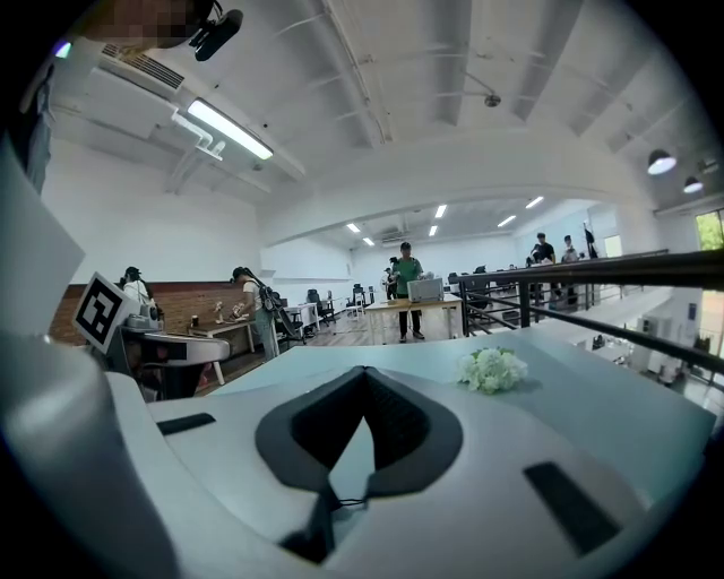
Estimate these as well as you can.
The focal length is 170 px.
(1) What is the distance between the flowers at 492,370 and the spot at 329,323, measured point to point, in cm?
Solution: 496.0
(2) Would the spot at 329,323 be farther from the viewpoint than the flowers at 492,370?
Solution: Yes.
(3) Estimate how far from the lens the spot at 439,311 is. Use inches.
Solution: 190.7
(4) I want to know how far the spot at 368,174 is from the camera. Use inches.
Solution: 98.0
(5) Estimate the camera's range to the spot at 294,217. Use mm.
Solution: 2902
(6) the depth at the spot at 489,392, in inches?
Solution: 11.9
